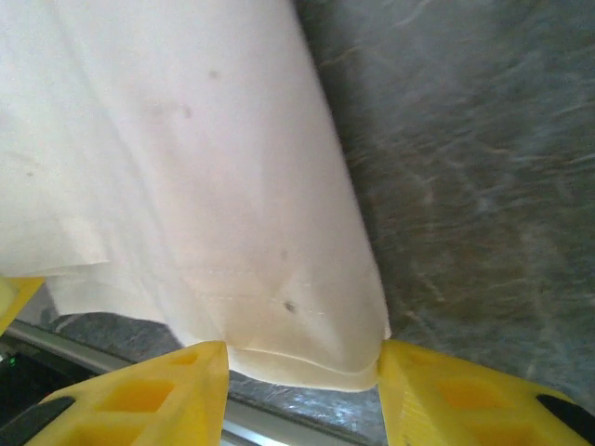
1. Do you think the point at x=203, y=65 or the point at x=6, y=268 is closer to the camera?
That would be the point at x=203, y=65.
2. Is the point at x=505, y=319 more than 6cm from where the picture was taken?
Yes
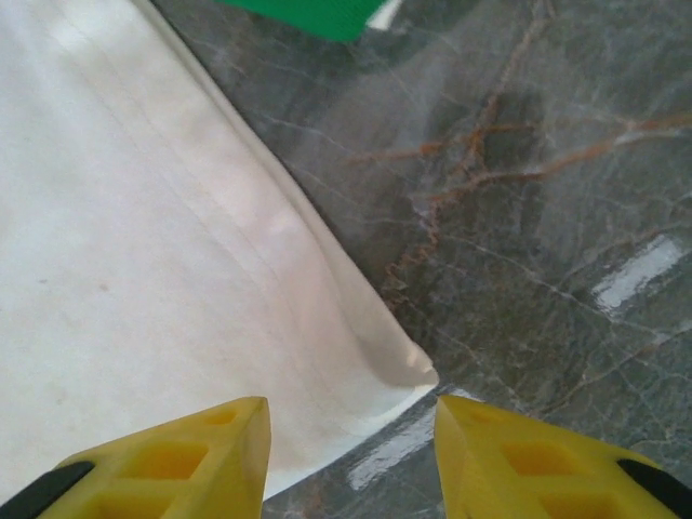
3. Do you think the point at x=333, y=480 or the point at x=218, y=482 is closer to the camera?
That would be the point at x=218, y=482.
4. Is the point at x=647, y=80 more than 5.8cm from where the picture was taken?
Yes
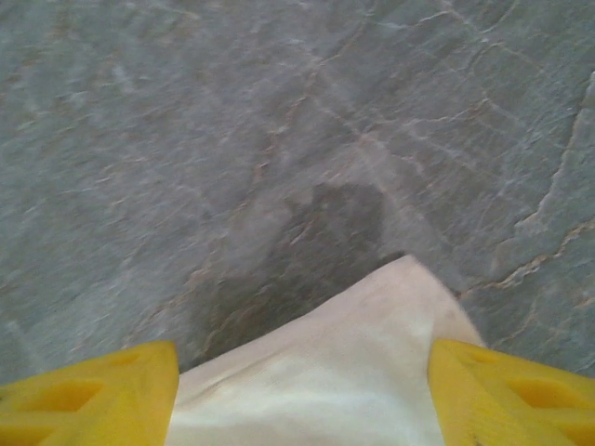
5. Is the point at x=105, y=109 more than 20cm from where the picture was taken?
No
